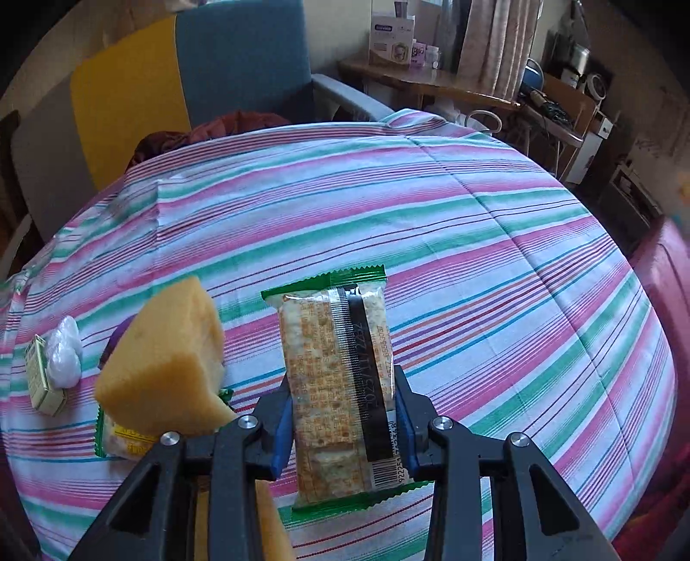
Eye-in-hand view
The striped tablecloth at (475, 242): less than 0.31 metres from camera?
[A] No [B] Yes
B
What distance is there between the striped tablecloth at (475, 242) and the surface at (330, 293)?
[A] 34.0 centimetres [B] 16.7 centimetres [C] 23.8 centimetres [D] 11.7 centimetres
B
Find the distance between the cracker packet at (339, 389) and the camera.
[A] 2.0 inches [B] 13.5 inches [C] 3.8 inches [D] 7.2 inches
C
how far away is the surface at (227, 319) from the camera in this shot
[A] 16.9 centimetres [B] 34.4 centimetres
A
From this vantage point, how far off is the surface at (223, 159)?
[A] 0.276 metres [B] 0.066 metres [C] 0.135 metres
A
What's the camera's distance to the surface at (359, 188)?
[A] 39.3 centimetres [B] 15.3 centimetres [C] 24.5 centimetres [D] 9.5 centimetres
C
